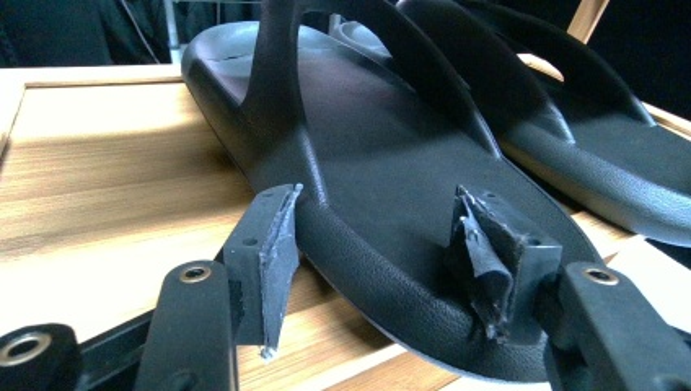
Operator: How much more remote from the camera is point 20,272 than point 486,207?
Robot: Just about 2.1 centimeters.
Operator: Which is more close to camera, point 300,311 or point 336,163?
Robot: It looks like point 300,311 is nearer.
Operator: Is the distance from the camera to point 51,298 greater than the distance to point 530,342? (Y/N)
Robot: Y
